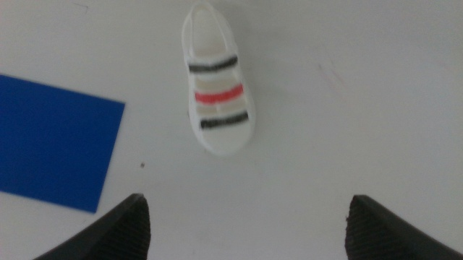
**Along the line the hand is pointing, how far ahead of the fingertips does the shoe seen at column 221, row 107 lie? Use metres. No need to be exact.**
0.17

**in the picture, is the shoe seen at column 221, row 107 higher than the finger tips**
yes

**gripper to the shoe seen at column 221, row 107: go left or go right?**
left

